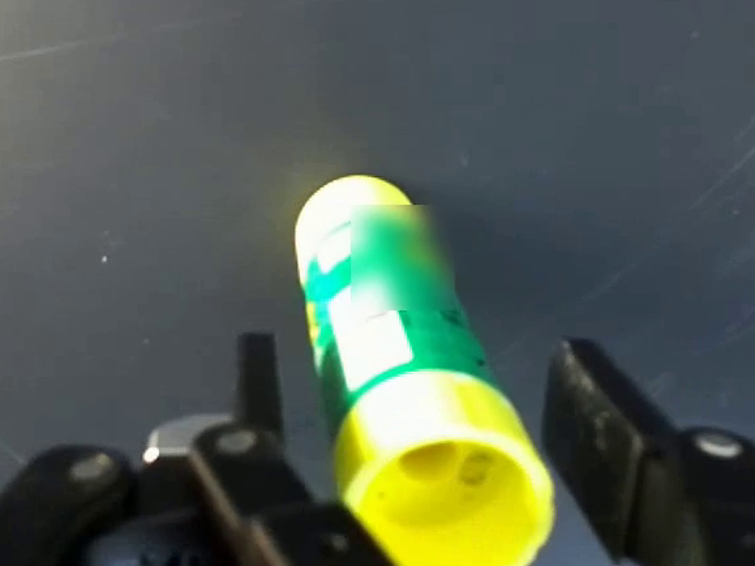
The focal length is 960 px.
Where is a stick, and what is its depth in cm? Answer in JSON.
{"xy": [420, 408], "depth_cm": 13.8}
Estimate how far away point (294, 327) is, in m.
0.252
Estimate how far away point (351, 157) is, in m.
0.233
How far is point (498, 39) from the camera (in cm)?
22.2
